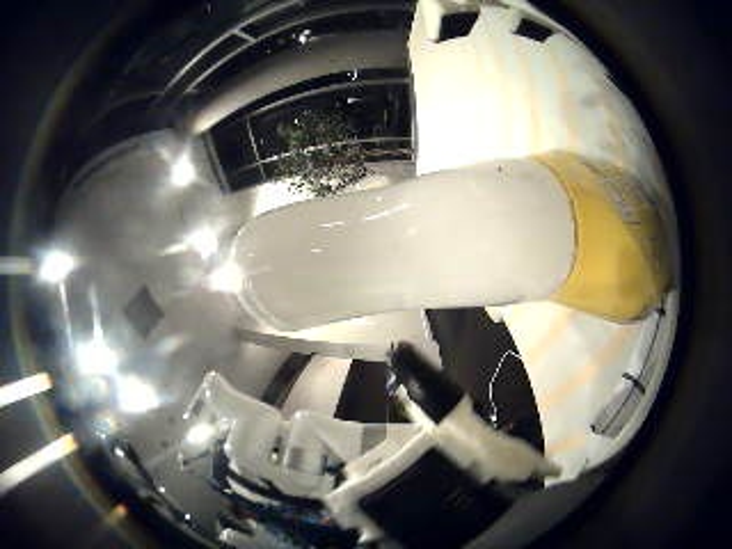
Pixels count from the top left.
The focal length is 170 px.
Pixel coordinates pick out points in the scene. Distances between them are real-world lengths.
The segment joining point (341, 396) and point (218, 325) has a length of 10.0 ft.
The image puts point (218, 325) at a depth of 8.9 ft.
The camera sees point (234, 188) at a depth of 8.8 ft.
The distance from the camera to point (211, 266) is 8.4 ft.
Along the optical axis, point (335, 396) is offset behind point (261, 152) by 3.7 ft.
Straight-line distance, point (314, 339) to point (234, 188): 10.7 ft.
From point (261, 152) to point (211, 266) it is 7.3 ft.
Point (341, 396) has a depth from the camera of 11.2 ft.
